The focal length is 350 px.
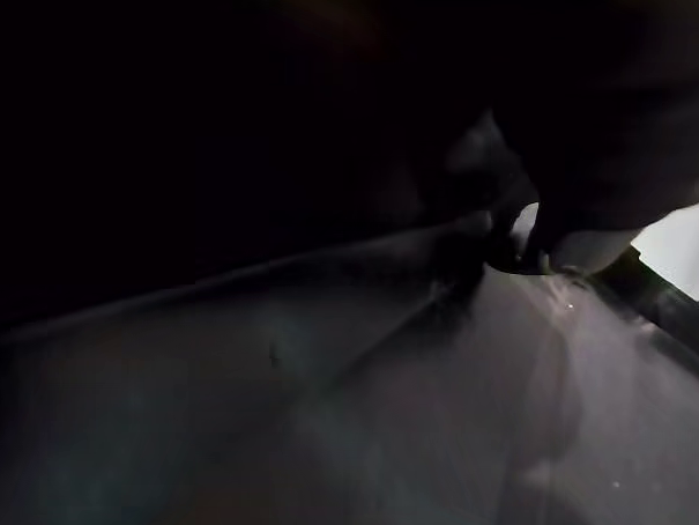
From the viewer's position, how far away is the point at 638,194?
8.2 cm

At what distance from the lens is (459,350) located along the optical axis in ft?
0.32

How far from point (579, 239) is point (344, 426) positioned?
0.296 ft

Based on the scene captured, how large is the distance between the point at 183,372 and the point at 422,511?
0.169 feet

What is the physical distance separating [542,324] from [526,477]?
0.206 feet

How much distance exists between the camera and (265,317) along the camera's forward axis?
0.244ft

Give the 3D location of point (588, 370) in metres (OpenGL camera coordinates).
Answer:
(0.092, -0.042, -0.133)

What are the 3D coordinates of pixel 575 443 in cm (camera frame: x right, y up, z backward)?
(6.5, -5.2, -9.9)

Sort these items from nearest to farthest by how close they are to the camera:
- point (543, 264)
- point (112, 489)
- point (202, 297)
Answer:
point (112, 489)
point (202, 297)
point (543, 264)

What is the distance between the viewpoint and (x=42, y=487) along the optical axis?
0.04m

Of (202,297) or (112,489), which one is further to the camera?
(202,297)

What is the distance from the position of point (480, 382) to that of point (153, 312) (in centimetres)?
8.2

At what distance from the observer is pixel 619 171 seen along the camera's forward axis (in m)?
0.08

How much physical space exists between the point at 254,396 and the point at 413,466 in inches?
1.40

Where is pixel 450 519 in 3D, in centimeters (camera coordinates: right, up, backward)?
(2.0, -5.0, -6.6)

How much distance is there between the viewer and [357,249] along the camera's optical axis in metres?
0.09

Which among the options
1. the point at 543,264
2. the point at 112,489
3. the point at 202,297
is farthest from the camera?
the point at 543,264

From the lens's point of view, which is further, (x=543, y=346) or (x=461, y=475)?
(x=543, y=346)

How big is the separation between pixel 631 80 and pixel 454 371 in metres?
0.08

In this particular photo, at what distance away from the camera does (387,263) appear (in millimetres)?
96

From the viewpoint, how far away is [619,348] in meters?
0.16

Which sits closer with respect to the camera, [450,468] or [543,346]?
[450,468]

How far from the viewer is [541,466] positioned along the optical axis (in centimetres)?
8.7
